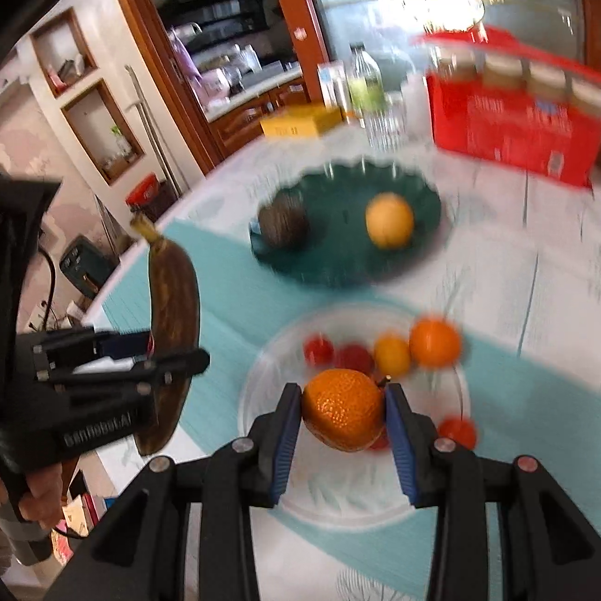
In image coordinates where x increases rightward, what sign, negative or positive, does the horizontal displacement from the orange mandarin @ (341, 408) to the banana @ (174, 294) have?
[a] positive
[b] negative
[b]
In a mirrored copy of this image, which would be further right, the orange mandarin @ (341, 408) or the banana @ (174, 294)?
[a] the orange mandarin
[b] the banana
[b]
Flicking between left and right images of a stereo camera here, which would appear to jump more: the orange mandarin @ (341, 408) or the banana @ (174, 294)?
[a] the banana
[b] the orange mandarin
[b]
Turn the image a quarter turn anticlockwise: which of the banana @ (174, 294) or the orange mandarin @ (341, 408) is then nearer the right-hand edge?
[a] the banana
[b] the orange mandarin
[b]
